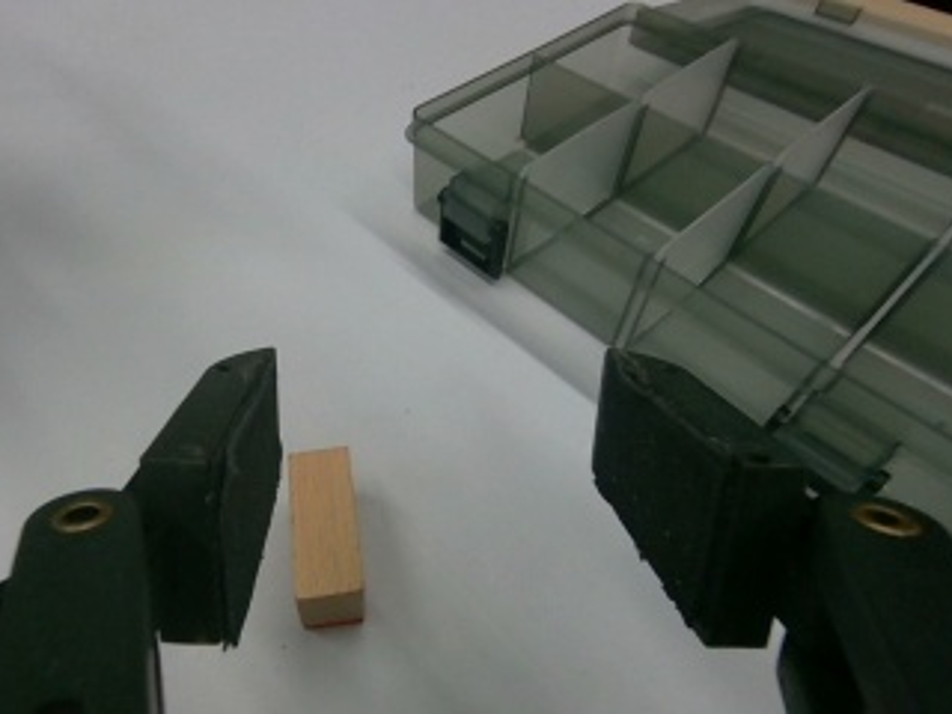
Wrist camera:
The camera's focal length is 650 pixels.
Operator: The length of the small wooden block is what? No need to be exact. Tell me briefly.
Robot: 4cm, roughly.
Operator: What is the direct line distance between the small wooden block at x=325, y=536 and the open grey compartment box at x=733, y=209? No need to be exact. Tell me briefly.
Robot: Straight line: 15cm.
